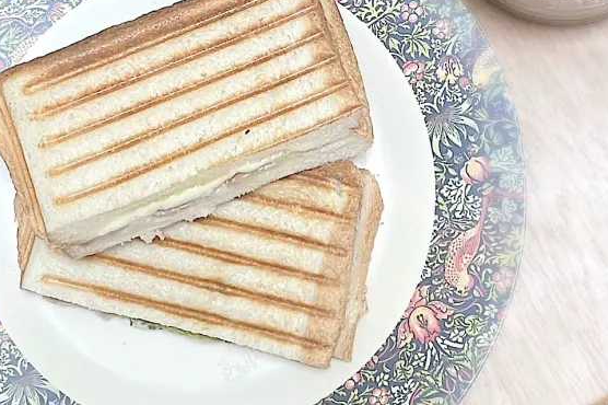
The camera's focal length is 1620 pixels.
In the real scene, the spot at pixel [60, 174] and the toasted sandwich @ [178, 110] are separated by 5 cm, point to point.
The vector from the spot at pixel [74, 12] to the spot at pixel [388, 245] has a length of 16 cm.
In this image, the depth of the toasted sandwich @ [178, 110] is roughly 64 cm.
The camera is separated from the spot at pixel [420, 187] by 65 cm.
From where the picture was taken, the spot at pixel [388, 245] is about 65 cm away.
